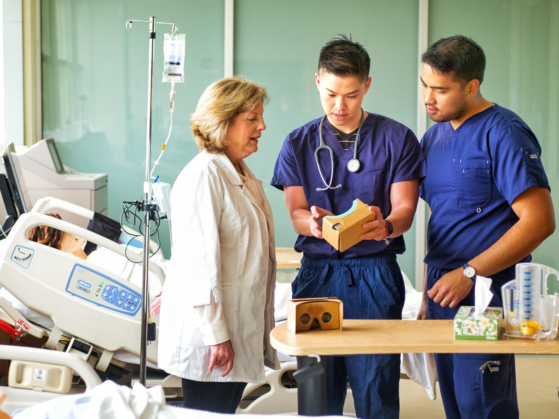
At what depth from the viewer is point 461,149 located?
2.09 metres

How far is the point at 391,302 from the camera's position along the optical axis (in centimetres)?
210

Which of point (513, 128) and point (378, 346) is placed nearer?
point (378, 346)

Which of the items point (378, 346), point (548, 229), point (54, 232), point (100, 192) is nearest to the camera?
point (378, 346)

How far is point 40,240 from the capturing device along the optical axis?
3.22 metres

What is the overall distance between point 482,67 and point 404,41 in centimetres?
242

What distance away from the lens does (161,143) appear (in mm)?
4441

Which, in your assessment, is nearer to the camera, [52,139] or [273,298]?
[273,298]

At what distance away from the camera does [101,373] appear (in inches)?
112

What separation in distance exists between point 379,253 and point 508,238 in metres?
0.37

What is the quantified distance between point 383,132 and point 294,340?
766 mm

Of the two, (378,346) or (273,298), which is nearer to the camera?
(378,346)

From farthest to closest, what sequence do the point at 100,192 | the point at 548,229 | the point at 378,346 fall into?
the point at 100,192, the point at 548,229, the point at 378,346

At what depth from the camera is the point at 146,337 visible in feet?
7.34

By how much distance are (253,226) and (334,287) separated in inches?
14.7

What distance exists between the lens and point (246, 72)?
439 centimetres

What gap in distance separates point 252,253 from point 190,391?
0.43 m

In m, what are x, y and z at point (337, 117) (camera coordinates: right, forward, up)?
(0.18, 2.12, 0.28)

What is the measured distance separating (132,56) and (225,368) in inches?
116

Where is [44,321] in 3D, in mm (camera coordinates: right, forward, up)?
(-969, 2776, -463)

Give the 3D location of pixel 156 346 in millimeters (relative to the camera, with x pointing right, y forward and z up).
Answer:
(-489, 2696, -543)

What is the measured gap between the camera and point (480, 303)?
1767 mm

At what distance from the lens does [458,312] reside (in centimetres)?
180
